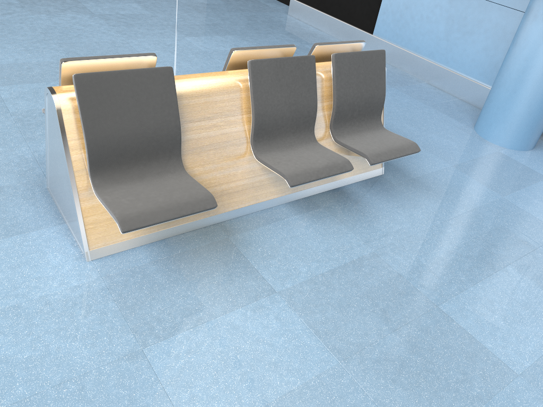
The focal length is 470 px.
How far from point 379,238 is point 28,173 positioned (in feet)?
7.41

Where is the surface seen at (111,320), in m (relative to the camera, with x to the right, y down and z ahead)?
(-0.73, 0.54, 2.15)

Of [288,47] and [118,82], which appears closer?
[118,82]

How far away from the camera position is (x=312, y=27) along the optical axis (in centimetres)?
702

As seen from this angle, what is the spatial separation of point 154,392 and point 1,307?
83 centimetres

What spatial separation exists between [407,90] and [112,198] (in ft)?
13.4

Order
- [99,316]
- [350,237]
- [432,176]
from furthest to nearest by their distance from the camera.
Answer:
1. [432,176]
2. [350,237]
3. [99,316]

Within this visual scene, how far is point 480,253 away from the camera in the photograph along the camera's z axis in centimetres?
302

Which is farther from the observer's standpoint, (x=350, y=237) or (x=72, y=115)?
(x=350, y=237)

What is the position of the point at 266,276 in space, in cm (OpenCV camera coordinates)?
(-3, 40, 254)

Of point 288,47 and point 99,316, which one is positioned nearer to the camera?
point 99,316

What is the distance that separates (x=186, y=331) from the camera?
2167 millimetres

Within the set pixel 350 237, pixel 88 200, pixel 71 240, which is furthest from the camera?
pixel 350 237

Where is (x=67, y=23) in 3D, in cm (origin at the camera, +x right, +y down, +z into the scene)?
(-235, -208, 543)

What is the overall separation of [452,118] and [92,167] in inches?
151

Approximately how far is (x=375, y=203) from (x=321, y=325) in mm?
1258

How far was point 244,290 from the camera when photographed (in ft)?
7.99

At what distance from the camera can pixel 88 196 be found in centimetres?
235

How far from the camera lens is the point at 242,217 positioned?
294 centimetres

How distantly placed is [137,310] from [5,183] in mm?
1321

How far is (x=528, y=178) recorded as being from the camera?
401 cm

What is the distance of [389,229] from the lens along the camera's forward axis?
10.1 ft

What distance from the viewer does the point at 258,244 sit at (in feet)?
9.02
